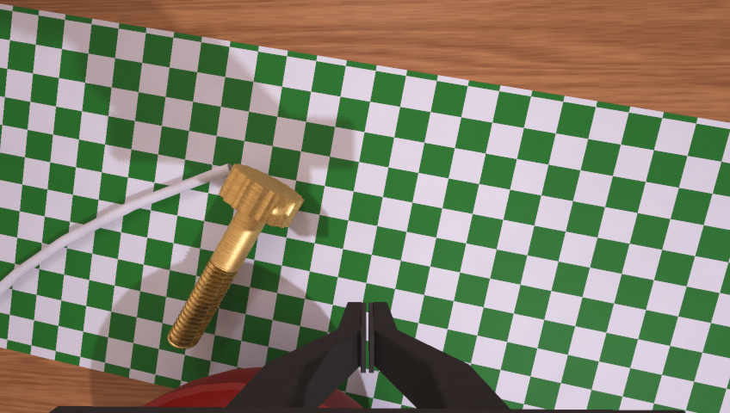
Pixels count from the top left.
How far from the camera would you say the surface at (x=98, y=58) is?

roughly 16.9 cm

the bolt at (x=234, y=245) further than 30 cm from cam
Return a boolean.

false

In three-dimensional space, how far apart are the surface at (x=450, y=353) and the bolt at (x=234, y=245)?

roughly 13.4 cm

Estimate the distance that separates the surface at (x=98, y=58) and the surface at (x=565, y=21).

roughly 26.4 cm

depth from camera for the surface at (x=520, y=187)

roughly 15.7 cm

